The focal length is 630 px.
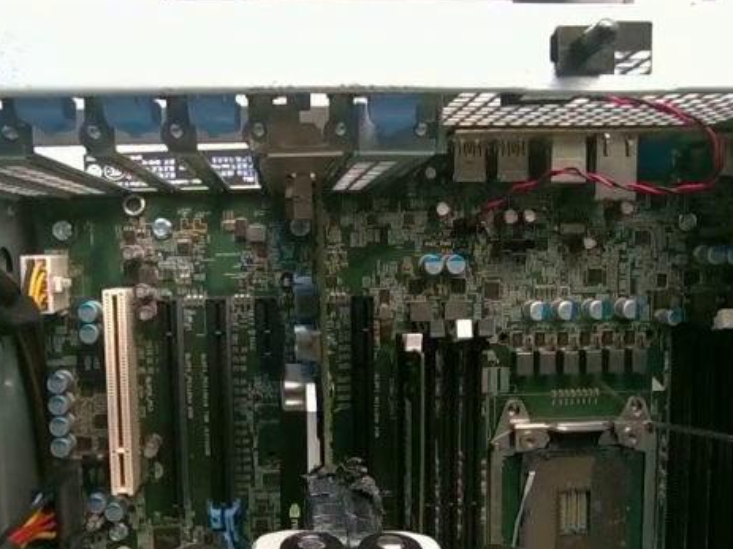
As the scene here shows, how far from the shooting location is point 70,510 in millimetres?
243

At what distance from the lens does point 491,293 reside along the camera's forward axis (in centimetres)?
28.0

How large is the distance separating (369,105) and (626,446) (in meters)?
0.22

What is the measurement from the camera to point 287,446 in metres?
0.20

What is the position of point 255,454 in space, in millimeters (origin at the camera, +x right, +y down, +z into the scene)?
(-49, 80, 269)

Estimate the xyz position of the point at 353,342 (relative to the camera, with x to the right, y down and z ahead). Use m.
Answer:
(-0.006, 0.030, 0.271)

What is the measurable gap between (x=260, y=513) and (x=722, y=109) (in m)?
0.24

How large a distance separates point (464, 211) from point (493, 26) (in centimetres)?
15.6

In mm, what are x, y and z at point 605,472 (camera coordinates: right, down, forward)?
(108, 90, 289)

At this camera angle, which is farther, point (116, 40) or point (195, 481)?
point (195, 481)

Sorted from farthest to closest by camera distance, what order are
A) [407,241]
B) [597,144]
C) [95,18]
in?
[407,241]
[597,144]
[95,18]

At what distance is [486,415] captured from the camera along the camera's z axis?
28.1cm

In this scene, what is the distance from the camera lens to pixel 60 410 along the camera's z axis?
9.90 inches

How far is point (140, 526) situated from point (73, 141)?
18.3 cm

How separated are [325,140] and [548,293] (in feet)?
0.52

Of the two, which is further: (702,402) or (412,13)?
(702,402)

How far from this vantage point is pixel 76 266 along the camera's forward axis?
0.26 m

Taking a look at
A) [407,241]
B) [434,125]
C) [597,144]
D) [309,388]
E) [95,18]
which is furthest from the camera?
[407,241]

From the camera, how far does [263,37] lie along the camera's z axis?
0.12 metres

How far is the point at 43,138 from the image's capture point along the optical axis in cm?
15.2

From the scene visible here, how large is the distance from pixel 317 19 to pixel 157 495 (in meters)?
0.22

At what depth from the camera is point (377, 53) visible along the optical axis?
119 mm

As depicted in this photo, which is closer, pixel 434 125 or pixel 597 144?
pixel 434 125
